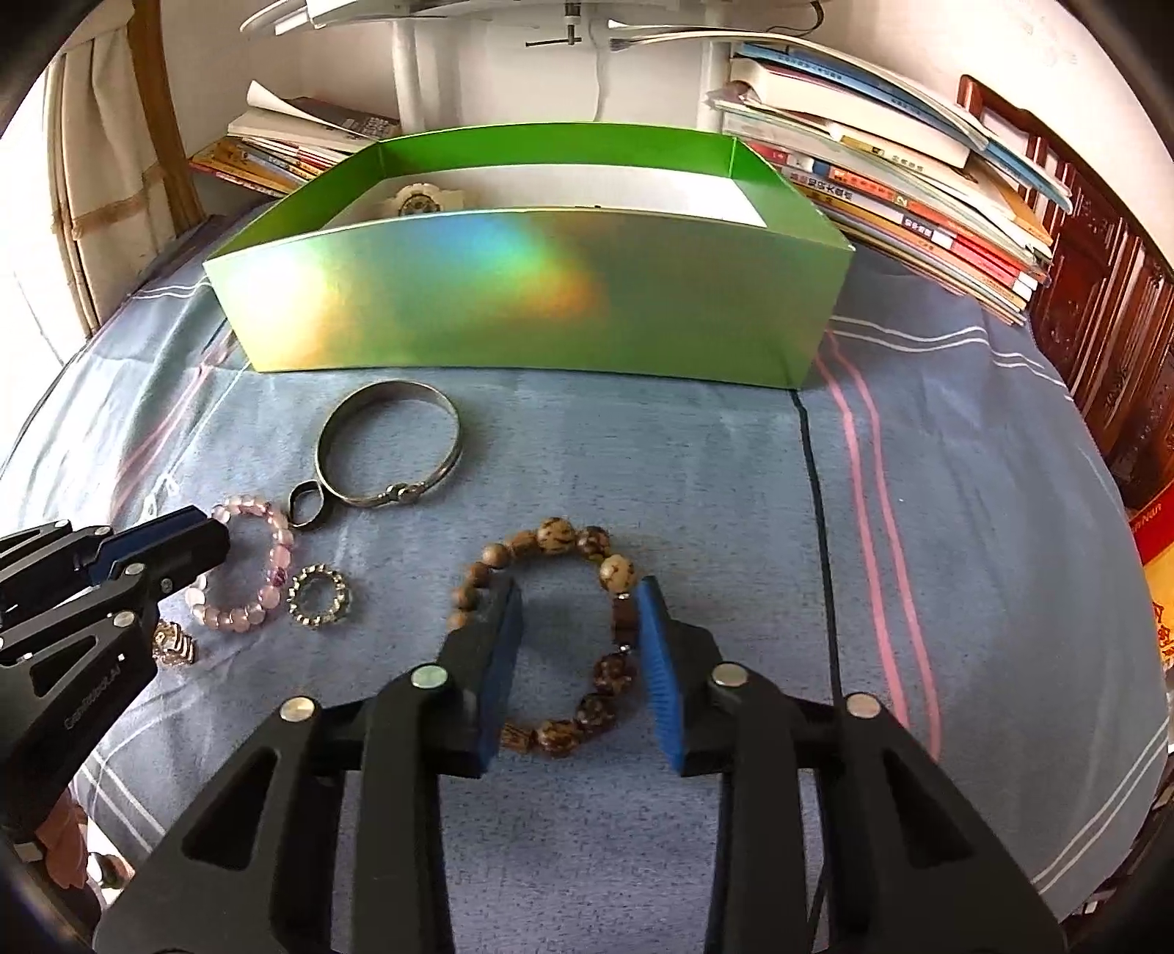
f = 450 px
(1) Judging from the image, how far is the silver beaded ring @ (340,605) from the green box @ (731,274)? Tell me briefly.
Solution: Best guess: 17.1 centimetres.
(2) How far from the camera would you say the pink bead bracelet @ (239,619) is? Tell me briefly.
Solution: 11.7 centimetres or so.
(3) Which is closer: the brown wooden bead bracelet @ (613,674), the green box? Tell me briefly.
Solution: the brown wooden bead bracelet
